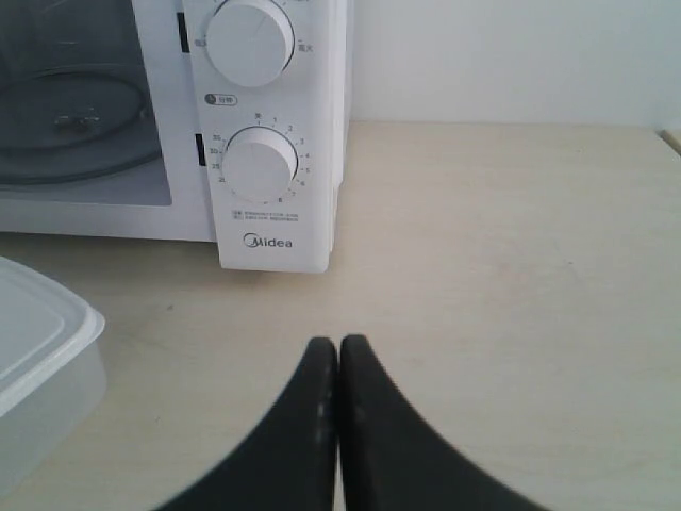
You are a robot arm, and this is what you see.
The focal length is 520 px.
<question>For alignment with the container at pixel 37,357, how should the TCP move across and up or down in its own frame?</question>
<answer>15.2 centimetres to the left, 8.3 centimetres down.</answer>
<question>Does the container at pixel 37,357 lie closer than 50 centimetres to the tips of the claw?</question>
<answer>Yep.</answer>
